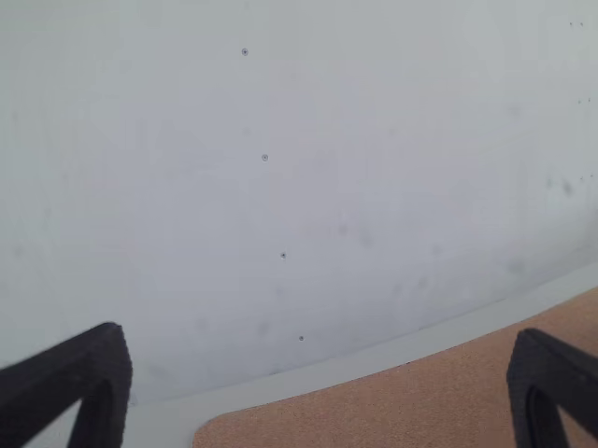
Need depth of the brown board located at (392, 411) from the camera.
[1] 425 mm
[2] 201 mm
1
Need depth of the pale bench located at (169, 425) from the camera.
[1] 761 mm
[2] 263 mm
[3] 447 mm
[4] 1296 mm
3
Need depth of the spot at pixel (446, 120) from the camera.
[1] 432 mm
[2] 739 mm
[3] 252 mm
2
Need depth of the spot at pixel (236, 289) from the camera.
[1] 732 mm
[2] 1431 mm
1
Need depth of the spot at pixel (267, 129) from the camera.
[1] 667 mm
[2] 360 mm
1
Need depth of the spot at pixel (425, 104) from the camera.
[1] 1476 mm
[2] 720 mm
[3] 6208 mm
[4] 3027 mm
2
